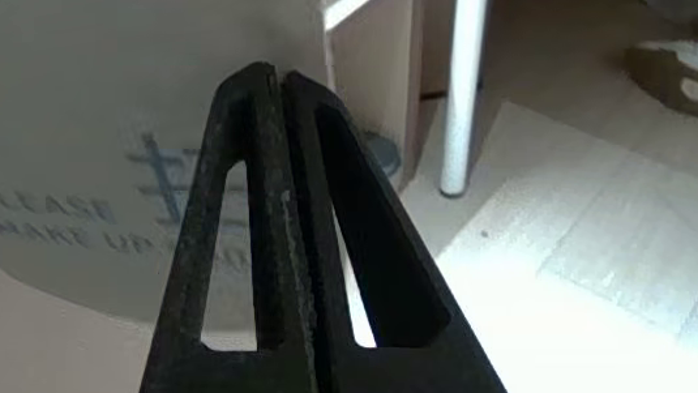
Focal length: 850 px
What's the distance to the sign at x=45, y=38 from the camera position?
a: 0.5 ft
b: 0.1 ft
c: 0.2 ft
a
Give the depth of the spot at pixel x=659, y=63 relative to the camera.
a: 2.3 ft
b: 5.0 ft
b
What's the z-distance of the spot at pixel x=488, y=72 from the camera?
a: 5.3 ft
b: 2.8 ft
a
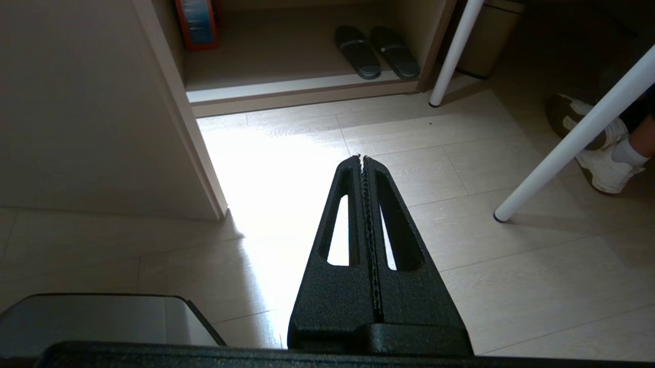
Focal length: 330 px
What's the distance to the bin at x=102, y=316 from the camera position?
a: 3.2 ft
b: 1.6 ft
b
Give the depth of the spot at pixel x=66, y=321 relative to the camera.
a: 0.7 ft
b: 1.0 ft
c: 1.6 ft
c
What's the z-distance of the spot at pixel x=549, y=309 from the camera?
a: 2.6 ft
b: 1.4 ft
a
